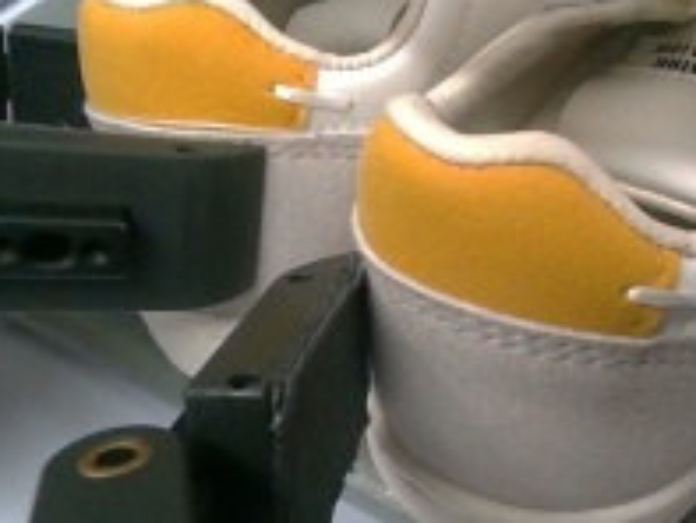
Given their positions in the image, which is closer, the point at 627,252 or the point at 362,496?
the point at 627,252

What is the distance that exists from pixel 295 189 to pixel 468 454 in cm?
4.1

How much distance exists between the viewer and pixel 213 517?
73 millimetres

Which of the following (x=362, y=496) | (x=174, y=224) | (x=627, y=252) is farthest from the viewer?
(x=362, y=496)

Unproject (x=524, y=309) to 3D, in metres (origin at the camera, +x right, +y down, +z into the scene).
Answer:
(0.018, 0.005, 0.078)

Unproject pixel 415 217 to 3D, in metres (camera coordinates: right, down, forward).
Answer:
(0.007, -0.005, 0.081)

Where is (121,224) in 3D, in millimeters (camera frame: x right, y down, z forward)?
(-24, -4, 92)

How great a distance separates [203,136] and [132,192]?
1.6cm

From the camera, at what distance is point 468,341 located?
0.082 meters

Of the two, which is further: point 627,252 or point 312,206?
point 312,206

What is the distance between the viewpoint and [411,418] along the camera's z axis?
0.094 metres

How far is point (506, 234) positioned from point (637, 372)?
0.070 ft

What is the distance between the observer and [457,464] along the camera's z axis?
92 millimetres

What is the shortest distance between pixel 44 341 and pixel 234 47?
0.118 metres

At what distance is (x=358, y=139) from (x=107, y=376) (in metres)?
0.106

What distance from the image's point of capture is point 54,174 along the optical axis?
9.1cm

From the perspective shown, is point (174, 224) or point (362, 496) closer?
point (174, 224)

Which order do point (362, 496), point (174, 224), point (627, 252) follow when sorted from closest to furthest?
point (627, 252) < point (174, 224) < point (362, 496)

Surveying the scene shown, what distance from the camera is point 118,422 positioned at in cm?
17.2

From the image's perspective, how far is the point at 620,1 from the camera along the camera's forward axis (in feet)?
0.322

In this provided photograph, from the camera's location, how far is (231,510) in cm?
7.2

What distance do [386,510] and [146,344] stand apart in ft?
0.238

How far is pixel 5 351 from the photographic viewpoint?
0.648ft
